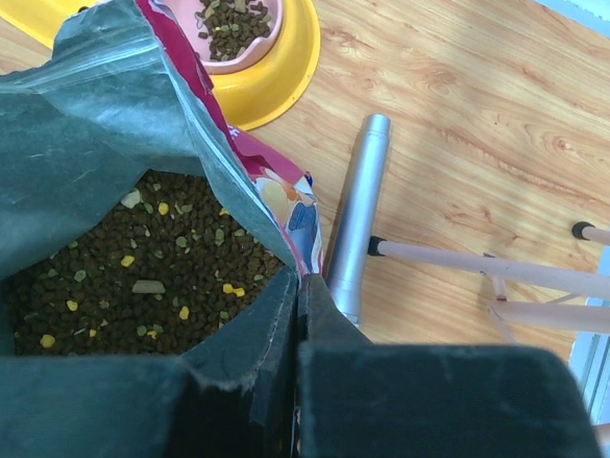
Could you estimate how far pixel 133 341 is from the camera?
335mm

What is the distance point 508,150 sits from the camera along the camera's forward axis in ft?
1.589

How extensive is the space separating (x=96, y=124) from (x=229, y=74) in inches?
9.33

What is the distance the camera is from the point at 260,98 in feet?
1.436

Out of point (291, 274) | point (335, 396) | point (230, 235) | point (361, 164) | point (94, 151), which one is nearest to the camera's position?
point (335, 396)

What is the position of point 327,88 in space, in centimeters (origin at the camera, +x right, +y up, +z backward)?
(2.5, 14.9, -47.1)

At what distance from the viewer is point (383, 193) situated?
46.4 centimetres

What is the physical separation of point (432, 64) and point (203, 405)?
20.02 inches

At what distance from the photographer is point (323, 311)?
106 millimetres

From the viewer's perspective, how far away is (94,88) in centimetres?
17.8

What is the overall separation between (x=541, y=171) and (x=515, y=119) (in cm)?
6.5

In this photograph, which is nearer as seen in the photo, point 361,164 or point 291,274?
point 291,274

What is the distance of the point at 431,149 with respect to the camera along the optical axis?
18.70 inches

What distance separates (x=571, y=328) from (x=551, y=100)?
29.4 centimetres

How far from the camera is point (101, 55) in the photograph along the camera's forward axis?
0.541ft

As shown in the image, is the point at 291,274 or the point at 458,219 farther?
the point at 458,219

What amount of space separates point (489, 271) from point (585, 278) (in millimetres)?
68

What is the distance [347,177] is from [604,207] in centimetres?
29.5

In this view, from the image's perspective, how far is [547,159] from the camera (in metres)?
0.488

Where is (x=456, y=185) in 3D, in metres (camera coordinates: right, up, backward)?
(0.162, 0.047, -0.473)

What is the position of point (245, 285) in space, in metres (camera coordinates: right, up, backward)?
(-0.045, -0.043, -0.348)

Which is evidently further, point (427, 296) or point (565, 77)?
point (565, 77)

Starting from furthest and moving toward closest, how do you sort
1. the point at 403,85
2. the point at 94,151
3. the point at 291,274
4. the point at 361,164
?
the point at 403,85
the point at 361,164
the point at 94,151
the point at 291,274
